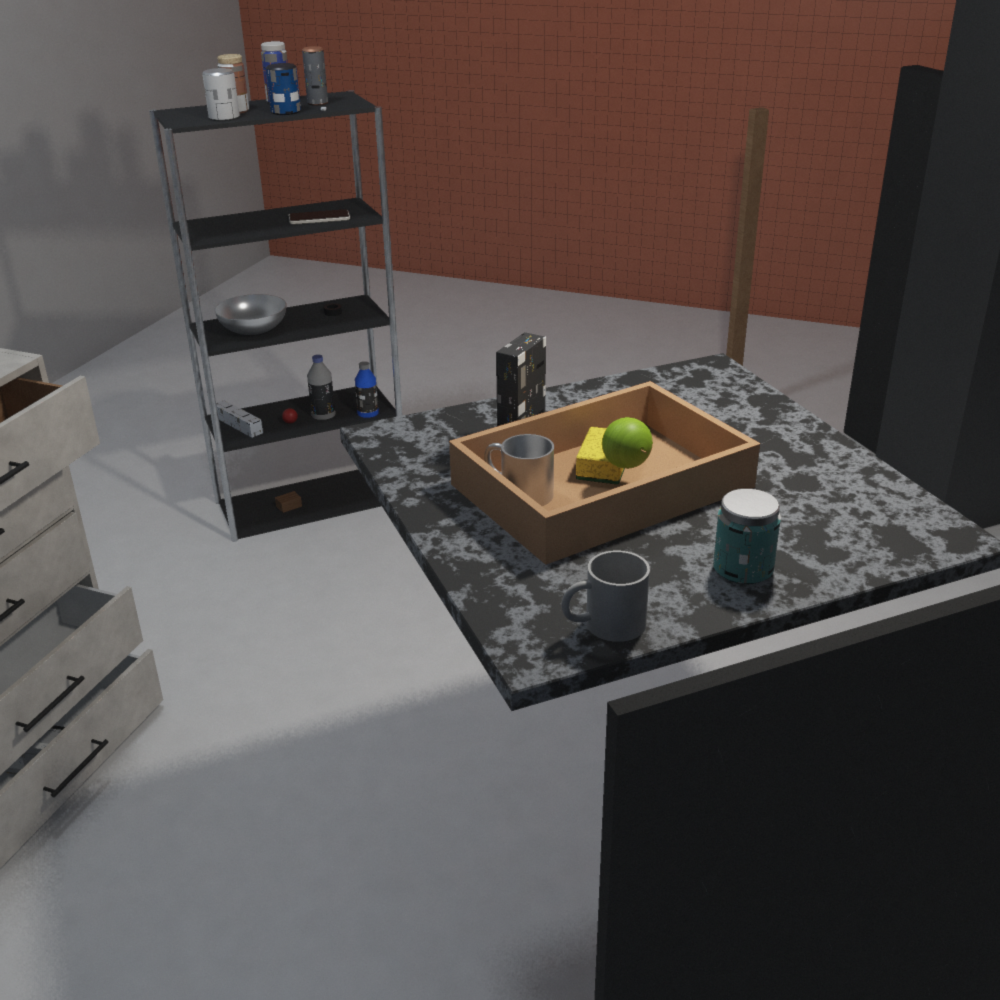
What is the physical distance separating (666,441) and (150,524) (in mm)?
2000

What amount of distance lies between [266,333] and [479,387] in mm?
1188

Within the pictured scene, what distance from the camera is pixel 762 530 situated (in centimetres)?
143.9

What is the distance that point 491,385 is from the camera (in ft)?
13.532

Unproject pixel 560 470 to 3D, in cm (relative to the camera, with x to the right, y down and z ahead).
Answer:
(9.4, -4.6, 174.9)

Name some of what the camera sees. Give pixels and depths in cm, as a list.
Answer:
- mug (612, 601): 135.7 cm

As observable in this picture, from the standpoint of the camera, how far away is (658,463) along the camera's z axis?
5.786 ft

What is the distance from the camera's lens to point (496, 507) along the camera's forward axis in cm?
161.2

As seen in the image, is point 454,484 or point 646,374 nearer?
point 454,484

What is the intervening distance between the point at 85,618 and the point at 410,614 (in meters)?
0.799

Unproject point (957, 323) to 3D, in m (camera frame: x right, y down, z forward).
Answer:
(1.189, -0.459, 2.930)

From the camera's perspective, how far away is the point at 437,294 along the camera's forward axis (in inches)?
194.26

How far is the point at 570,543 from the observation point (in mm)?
1541

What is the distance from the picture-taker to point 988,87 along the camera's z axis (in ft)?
8.779

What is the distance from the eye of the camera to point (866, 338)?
3.549 m

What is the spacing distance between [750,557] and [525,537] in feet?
1.008

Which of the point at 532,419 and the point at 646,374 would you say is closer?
the point at 532,419
